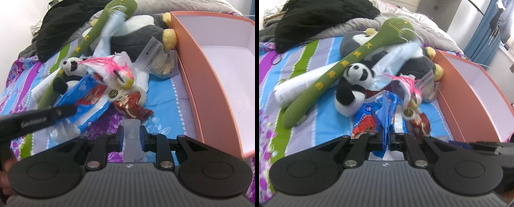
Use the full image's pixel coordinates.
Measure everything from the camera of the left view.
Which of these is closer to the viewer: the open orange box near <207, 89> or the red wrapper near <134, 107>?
The open orange box

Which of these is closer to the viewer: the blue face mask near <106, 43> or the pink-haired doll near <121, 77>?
The pink-haired doll

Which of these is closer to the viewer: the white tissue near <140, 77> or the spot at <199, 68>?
The spot at <199, 68>

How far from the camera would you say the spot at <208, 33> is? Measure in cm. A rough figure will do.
27 cm

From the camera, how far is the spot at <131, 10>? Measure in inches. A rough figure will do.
10 in

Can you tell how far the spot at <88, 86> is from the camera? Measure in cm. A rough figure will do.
22 cm

